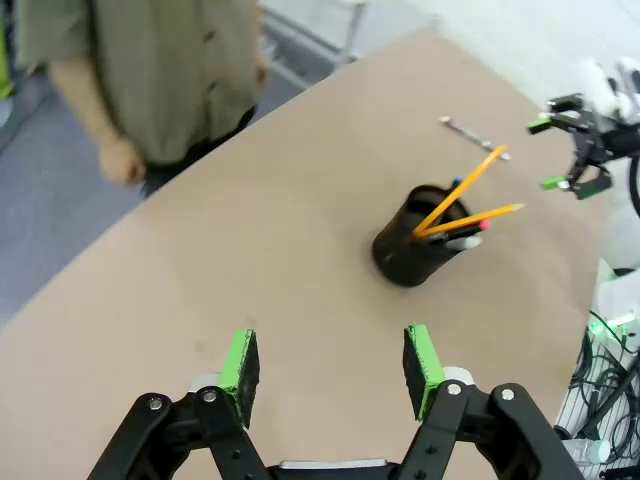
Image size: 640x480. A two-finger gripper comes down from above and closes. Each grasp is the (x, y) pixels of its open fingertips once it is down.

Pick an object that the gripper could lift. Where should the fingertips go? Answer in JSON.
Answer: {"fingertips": [[451, 180], [482, 238]]}

